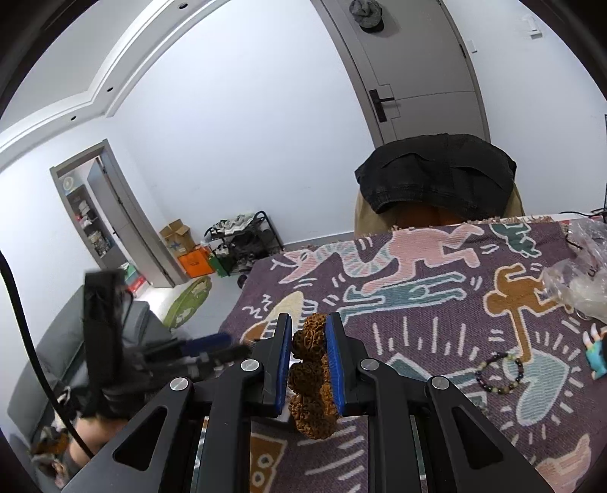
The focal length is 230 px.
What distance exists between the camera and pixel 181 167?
6.171ft

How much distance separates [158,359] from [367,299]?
331mm

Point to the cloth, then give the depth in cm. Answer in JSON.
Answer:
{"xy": [436, 303], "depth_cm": 32.4}

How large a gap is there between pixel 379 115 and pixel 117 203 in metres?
2.79

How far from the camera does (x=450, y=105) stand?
1.08 meters

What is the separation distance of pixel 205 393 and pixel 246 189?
6.581 feet

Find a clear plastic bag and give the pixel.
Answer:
[581, 281]

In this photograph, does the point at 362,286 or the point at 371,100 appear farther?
the point at 371,100

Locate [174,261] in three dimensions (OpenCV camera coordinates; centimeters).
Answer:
(-159.1, 0.3, 248.2)

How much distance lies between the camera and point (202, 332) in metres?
1.69

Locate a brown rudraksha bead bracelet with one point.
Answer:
(311,383)

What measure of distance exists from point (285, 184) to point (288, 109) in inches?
23.98

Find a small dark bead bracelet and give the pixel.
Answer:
(501, 372)

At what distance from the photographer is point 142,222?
7.073 ft

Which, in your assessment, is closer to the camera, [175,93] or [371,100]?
[371,100]

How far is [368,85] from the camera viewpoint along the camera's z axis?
1.16m

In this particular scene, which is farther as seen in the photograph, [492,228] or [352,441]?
[492,228]

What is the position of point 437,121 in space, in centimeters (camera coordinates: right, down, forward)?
(87.9, -93.9, 118.4)

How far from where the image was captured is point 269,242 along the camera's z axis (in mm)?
2019

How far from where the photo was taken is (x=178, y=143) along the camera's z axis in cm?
172.7

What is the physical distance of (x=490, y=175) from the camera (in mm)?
435
